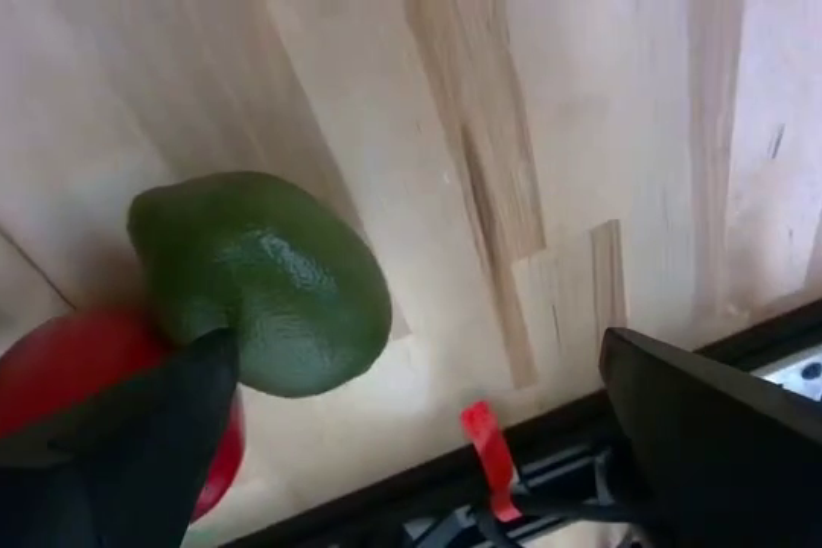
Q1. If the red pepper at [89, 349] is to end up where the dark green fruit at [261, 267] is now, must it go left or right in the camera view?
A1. Right

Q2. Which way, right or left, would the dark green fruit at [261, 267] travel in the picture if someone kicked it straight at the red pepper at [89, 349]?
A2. Left

